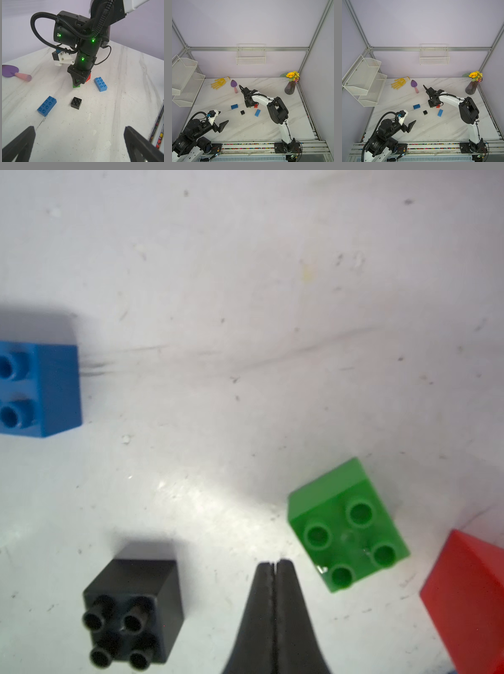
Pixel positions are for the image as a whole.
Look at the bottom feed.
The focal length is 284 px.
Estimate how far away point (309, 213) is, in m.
0.10
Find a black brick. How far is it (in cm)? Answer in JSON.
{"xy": [131, 610], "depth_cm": 11.0}
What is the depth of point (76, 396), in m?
0.12
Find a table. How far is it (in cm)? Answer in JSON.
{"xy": [310, 301], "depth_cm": 10.4}
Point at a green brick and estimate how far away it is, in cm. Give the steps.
Location: (348, 525)
Edge pixels: (305, 550), (384, 505)
Size in pixels = √((384 - 305)² + (550 - 505)²) = 91 px
Physical size ≈ 3.1 cm
Depth = focal length × physical size / size in pixels = 284 × 3.1 / 91 = 9.7 cm
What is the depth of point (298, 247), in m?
0.10
